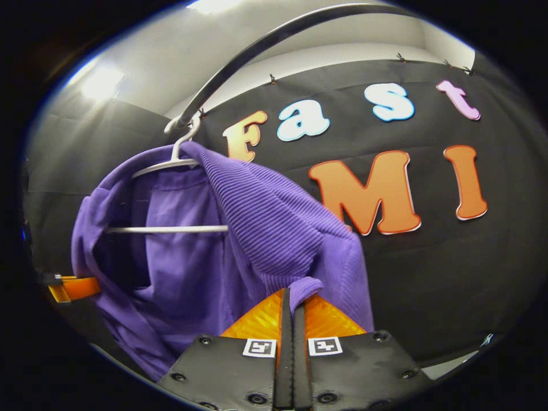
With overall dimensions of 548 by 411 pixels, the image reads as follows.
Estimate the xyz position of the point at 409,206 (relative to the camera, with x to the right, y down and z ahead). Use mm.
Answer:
(453, 0, 491)

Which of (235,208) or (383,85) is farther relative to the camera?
(383,85)

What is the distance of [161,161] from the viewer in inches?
8.93

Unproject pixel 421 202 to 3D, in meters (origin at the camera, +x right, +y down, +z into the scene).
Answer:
(0.498, -0.014, 0.471)

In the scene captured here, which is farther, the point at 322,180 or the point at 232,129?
the point at 232,129

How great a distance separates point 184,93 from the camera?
1801mm

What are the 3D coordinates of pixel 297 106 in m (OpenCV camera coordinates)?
(0.103, -0.559, 0.778)

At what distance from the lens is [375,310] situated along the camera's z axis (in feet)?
1.690

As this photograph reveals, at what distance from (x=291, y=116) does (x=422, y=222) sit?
2.510ft

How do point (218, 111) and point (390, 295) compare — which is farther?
point (218, 111)

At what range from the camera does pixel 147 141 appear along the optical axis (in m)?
0.795

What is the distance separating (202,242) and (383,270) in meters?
0.604

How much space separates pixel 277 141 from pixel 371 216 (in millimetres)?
537

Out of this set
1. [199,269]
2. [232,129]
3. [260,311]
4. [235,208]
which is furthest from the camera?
[232,129]

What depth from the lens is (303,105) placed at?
760 millimetres

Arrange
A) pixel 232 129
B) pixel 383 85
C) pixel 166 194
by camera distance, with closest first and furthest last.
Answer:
pixel 166 194
pixel 383 85
pixel 232 129

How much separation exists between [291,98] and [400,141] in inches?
23.53

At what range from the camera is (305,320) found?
86 mm

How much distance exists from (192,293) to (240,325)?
14.7 centimetres

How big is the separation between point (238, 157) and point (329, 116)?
0.484m

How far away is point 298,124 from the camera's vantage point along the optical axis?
751mm

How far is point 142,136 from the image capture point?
76.3 centimetres

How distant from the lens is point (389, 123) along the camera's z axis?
1.806 feet
